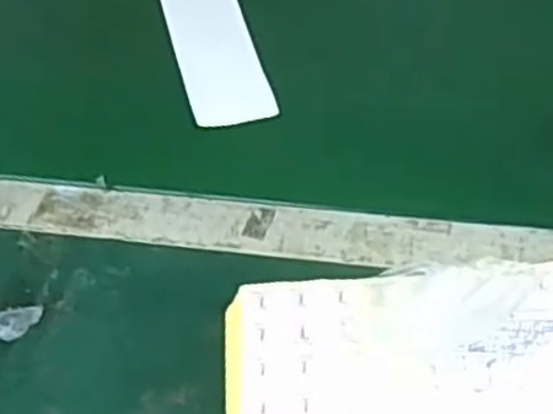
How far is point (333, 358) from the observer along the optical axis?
0.42 meters

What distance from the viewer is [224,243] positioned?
51.5 centimetres

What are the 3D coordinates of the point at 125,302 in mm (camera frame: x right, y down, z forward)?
(-88, 56, 491)

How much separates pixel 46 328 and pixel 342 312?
0.17 m

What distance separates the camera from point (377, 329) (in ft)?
1.40

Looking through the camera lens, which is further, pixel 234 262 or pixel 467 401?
pixel 234 262

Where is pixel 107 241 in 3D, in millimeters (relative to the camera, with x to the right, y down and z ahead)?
(-104, 22, 522)

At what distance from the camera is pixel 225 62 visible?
623 millimetres

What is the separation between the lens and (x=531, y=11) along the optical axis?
840mm

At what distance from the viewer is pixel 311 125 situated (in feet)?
2.95

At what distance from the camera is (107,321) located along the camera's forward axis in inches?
19.06

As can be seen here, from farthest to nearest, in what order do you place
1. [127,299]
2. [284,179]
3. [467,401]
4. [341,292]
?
[284,179], [127,299], [341,292], [467,401]

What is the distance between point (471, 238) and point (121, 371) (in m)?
0.22

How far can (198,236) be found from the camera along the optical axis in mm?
520

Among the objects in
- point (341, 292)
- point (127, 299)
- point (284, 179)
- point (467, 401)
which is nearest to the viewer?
point (467, 401)

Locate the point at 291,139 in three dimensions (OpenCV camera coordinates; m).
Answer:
(0.016, -0.069, 0.898)

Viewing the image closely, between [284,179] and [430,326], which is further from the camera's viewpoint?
[284,179]

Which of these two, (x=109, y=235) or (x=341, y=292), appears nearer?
(x=341, y=292)

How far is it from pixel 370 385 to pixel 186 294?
133 mm

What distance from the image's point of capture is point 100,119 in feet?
3.58

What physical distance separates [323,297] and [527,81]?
492 mm

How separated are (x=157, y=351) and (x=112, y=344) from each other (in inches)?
1.08

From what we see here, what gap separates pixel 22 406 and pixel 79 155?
69.0 cm
